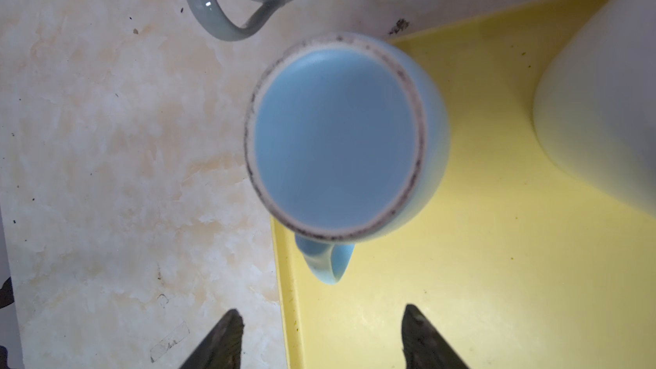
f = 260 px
To move the view from the light blue mug at (335, 135) over to the white mug at (625, 111), should the frame pan left or right? -> Right.
Would 'it's to the right of the light blue mug at (335, 135)' be a correct hint for locating the white mug at (625, 111) in this photo? -> Yes.
